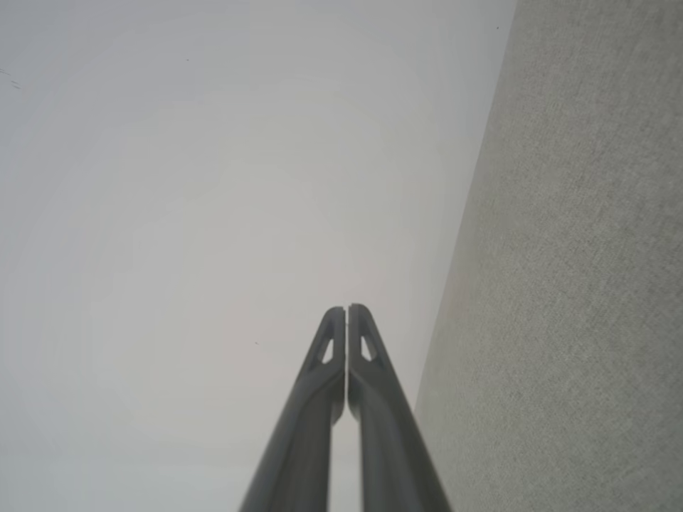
Q: What depth would a depth sensor at the camera report for point <557, 89>, in millimeters?
A: 221 mm
Q: Looking at this photo, is point <595, 208> or point <472, 491> farther from where the picture was taken?
A: point <472, 491>
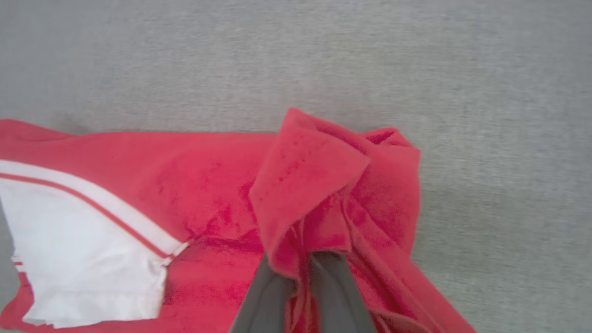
Q: What depth would a depth sensor at the camera report for point <375, 19>, in millimeters?
A: 185 mm
Q: Looking at this photo, is point <118, 271> or point <542, 325> farther from where the picture was taken?
A: point <118, 271>
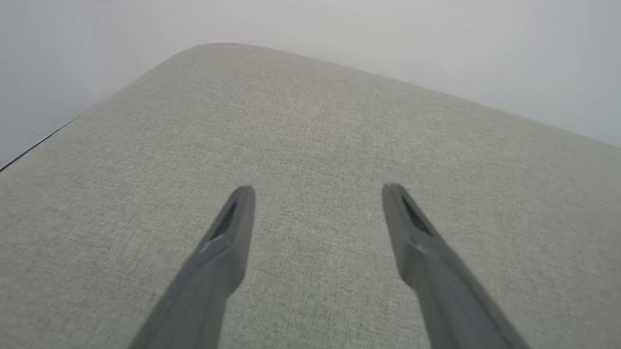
Q: What depth would a depth sensor at the camera report for point <340, 243>, in millimeters?
A: 212 mm
Q: Looking at this photo, is point <338, 18> or point <132, 155> farther from where the picture was taken?
A: point <338, 18>
